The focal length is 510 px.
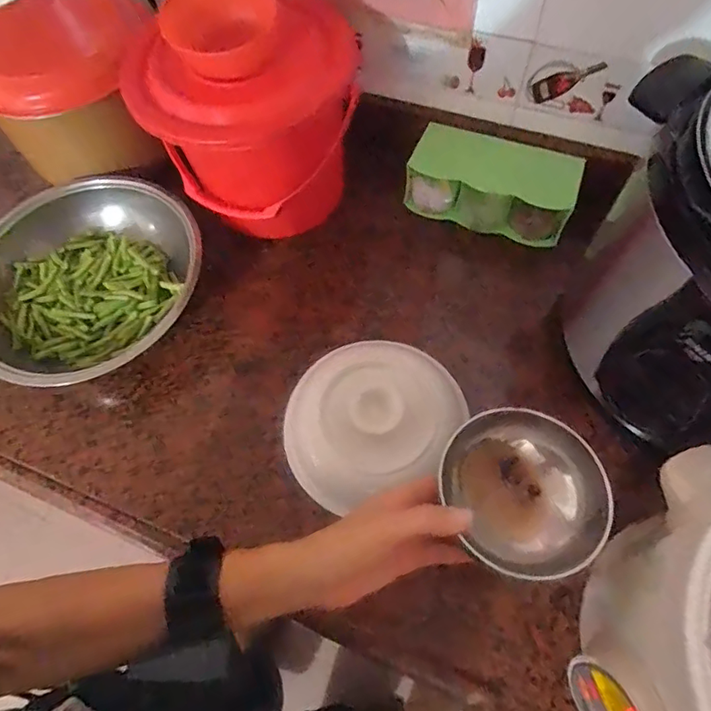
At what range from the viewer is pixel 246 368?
1.988 ft

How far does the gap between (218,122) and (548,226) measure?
1.303 feet

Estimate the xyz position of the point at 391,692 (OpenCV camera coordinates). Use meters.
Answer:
(0.073, 0.699, 1.099)

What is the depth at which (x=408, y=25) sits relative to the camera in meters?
0.59

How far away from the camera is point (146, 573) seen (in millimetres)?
363

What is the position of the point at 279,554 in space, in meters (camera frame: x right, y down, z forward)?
(-0.053, 0.139, 0.365)

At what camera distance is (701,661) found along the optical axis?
29.0cm

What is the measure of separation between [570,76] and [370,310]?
0.34 metres

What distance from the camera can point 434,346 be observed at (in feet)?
2.00

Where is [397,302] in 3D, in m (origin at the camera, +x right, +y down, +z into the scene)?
(0.052, -0.066, 0.632)

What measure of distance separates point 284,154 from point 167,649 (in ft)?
1.39

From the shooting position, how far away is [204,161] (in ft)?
1.65

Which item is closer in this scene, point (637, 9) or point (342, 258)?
point (637, 9)

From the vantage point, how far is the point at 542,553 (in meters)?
0.38

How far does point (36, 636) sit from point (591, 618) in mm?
407

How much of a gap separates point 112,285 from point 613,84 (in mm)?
622

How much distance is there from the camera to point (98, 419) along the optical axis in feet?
1.92

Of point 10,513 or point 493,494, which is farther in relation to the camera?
point 10,513

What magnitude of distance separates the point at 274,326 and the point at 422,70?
1.174ft

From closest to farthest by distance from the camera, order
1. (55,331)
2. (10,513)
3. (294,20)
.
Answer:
1. (294,20)
2. (55,331)
3. (10,513)

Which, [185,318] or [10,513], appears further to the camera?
[10,513]

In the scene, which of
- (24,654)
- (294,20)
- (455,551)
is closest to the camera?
(24,654)

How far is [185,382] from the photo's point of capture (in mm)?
597
